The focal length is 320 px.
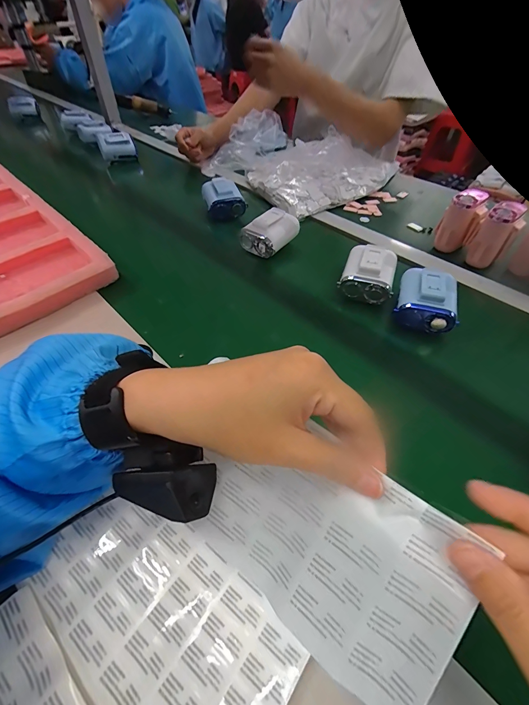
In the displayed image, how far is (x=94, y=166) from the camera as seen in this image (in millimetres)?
1006

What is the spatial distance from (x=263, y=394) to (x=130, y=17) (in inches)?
90.63

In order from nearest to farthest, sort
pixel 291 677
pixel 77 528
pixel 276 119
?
pixel 291 677 → pixel 77 528 → pixel 276 119

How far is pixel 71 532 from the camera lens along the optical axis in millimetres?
247

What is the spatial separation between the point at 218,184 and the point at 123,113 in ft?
3.017

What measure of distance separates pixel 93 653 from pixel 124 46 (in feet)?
7.215

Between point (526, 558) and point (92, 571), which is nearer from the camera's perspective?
point (526, 558)

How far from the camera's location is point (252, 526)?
18.5 centimetres

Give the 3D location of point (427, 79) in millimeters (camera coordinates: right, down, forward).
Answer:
(396, -663, 779)

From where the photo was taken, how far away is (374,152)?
95.6 cm

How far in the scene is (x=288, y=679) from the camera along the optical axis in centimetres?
19.2

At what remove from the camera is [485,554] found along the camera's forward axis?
12.0cm

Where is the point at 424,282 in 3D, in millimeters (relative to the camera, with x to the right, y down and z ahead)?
(202, -88, 405)

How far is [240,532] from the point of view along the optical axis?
18.7 cm

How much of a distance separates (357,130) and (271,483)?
1013 mm

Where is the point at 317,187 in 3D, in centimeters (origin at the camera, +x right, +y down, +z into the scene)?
(11.0, -34.3, 66.6)

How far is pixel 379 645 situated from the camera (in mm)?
142

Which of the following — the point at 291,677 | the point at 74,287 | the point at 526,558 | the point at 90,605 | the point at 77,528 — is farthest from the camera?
the point at 74,287

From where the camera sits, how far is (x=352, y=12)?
891mm

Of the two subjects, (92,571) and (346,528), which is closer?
(346,528)

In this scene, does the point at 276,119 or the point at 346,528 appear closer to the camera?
the point at 346,528

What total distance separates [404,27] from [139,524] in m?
1.189

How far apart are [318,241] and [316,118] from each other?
75.9cm
